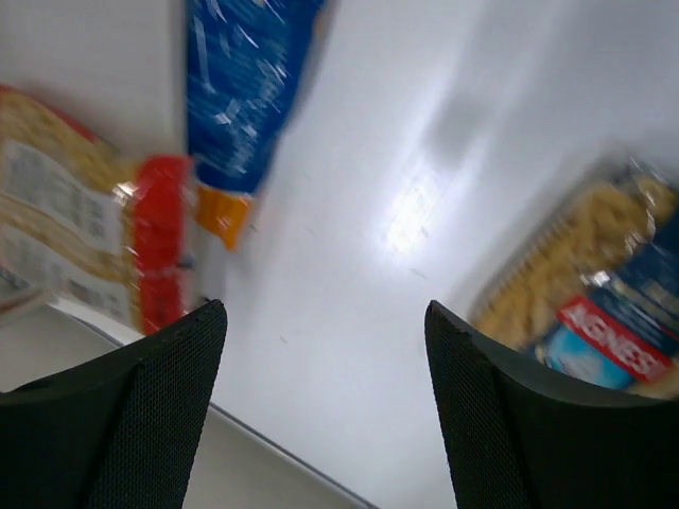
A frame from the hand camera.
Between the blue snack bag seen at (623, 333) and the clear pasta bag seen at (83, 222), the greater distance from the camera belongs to the clear pasta bag.
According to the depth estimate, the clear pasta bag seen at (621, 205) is 9.7 in from the camera.
